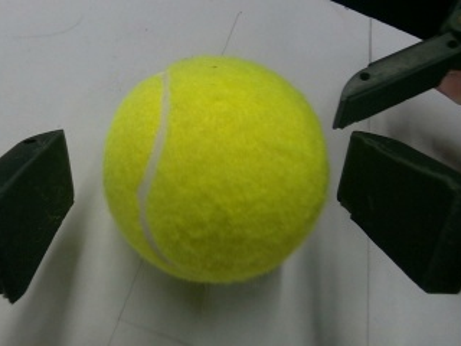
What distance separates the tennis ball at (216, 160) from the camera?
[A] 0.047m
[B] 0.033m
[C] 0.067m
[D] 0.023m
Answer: C
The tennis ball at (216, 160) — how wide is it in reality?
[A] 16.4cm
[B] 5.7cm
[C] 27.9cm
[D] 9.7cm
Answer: B
